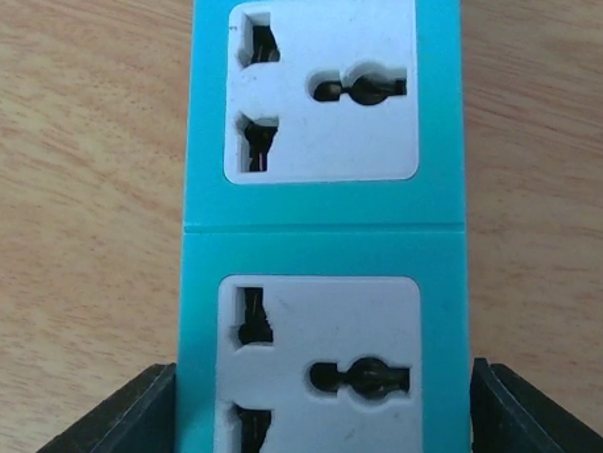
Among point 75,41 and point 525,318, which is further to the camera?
point 75,41

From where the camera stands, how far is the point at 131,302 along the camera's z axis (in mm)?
125

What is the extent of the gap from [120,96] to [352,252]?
3.12 inches

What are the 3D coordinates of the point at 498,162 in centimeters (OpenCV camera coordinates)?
(4.5, -1.5, 11.6)

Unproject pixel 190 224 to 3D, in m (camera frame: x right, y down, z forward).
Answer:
(-0.019, 0.000, 0.091)

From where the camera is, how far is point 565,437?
2.48 inches

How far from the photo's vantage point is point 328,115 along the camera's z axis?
0.089m

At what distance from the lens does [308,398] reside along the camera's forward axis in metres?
0.084

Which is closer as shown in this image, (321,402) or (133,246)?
(321,402)

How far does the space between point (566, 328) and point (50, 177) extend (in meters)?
0.127

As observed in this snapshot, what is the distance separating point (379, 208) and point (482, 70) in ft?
0.182

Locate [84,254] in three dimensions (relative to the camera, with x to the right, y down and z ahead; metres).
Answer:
(-0.052, 0.007, 0.128)

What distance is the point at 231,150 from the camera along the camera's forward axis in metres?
0.091

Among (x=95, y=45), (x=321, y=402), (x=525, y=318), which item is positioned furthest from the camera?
(x=95, y=45)

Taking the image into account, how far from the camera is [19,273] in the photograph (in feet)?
0.427

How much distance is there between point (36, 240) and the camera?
0.130m

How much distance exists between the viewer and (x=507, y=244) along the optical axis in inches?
4.50

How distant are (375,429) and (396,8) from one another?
2.78 inches

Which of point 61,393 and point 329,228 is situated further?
point 61,393

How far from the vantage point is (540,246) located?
113 millimetres

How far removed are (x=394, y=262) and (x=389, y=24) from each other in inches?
1.63

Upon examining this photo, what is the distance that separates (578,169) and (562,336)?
37 millimetres

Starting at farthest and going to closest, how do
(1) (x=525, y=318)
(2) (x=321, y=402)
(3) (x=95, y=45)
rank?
(3) (x=95, y=45) > (1) (x=525, y=318) > (2) (x=321, y=402)
